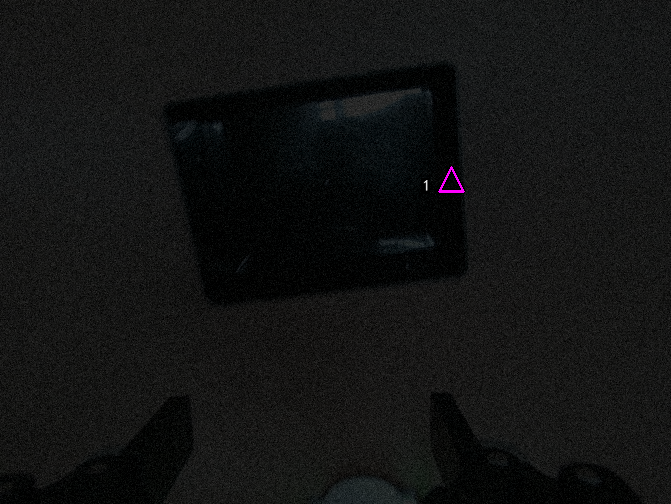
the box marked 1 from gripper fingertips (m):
0.386
